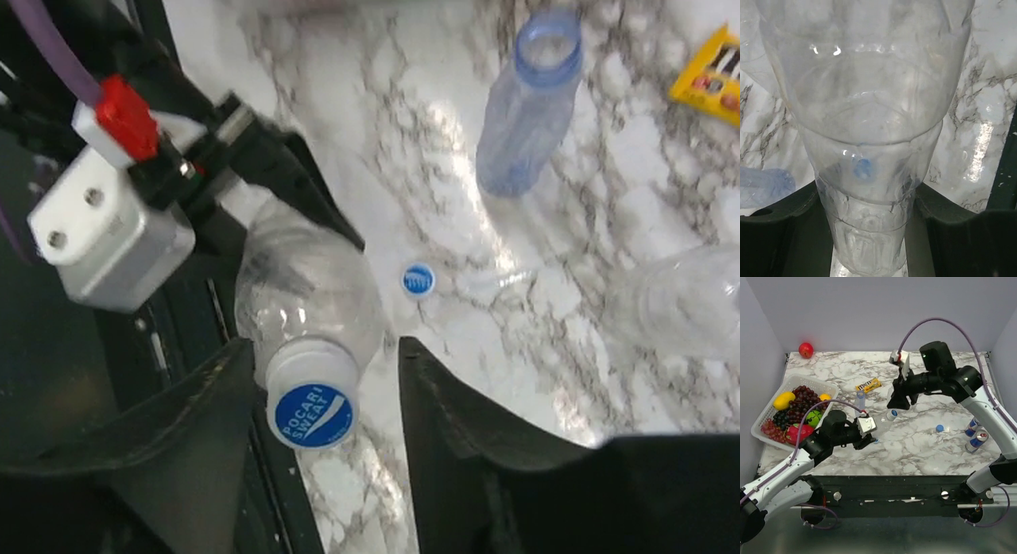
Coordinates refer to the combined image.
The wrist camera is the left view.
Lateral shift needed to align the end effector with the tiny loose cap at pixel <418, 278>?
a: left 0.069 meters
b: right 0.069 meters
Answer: b
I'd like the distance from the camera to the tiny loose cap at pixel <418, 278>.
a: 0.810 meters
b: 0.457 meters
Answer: b
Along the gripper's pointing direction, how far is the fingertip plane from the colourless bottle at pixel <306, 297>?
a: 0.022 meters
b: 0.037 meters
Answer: b
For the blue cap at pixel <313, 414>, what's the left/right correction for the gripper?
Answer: Left 0.004 meters.
